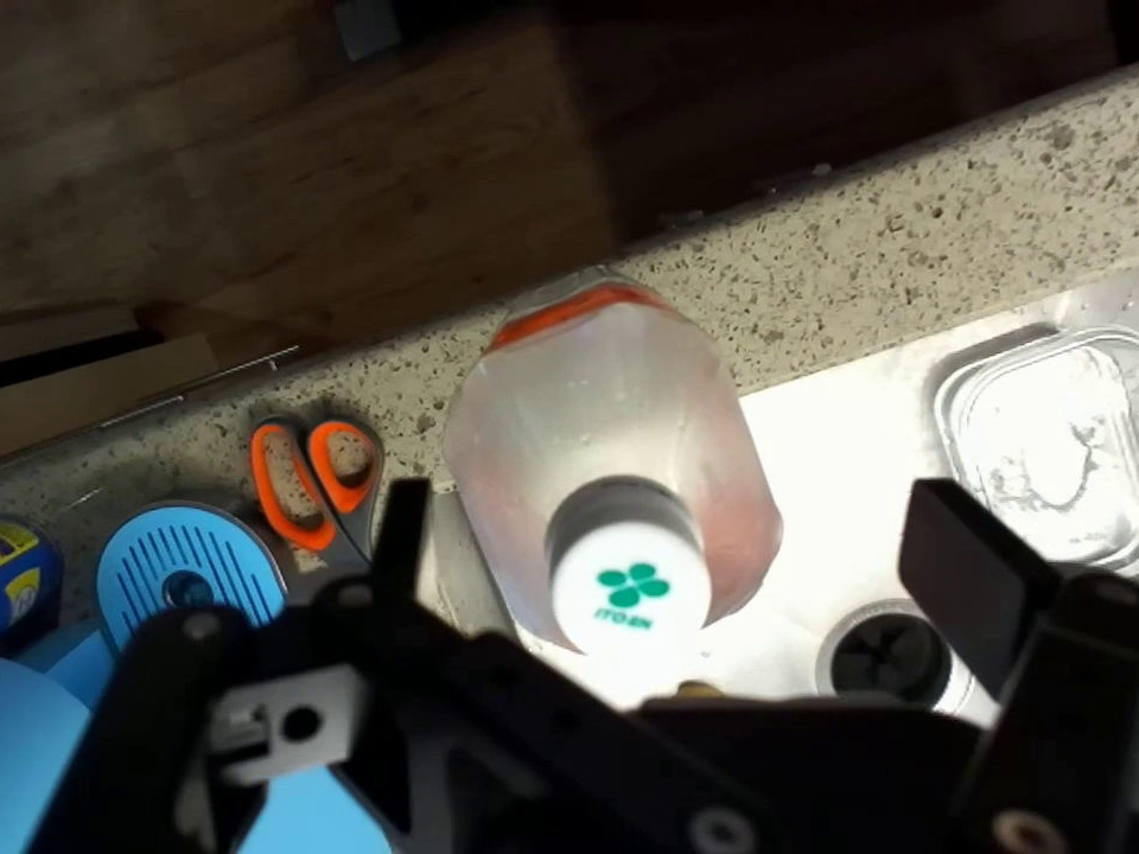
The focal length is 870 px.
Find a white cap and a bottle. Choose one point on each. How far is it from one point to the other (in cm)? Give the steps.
White cap: at (630, 582), depth ≈ 15.5 cm
Bottle: at (598, 446), depth ≈ 18.8 cm
Offset across the image ≈ 2.4 cm
Depth offset = 18.8 - 15.5 = 3.3 cm
Distance = √(offset across the image² + depth offset²) = √(2.4² + 3.3²) = 4.1 cm
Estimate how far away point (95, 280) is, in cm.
128.5
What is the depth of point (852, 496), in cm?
62.0
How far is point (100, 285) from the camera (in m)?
1.29
